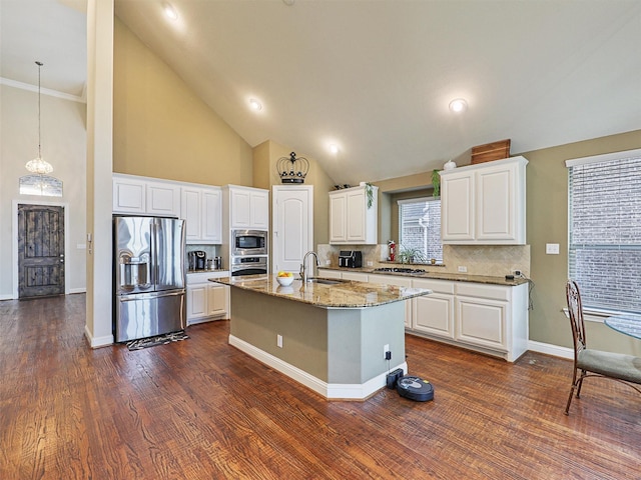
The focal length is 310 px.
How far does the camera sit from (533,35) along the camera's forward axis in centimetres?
276

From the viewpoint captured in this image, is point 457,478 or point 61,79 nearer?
point 457,478

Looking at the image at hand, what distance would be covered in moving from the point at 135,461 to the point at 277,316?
1.58m

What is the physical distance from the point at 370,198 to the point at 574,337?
136 inches

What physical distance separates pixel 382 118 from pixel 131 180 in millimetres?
3676

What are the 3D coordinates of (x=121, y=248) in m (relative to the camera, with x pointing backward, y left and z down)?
(-4.02, 2.54, 0.11)

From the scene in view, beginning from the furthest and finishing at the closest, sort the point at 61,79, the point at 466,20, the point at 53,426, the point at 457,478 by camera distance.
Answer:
the point at 61,79 > the point at 466,20 > the point at 53,426 > the point at 457,478

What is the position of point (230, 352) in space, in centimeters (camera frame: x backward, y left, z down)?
(-368, 105, 132)

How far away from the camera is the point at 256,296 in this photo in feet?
11.5

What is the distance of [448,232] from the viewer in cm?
421

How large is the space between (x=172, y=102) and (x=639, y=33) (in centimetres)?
592

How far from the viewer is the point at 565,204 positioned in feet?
11.6

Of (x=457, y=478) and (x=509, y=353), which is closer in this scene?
(x=457, y=478)

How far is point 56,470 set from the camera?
1.79 meters

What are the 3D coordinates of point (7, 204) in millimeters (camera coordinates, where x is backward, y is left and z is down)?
(-6688, 6658, -756)

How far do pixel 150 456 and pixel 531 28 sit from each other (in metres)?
4.33

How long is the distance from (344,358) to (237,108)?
181 inches

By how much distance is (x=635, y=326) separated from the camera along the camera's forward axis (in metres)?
2.18

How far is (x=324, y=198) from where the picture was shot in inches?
238

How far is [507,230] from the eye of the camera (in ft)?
12.0

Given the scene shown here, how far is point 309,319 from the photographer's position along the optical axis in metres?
2.81

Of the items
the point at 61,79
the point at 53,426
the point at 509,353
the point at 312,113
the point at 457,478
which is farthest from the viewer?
the point at 61,79

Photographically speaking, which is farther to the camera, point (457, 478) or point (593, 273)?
point (593, 273)
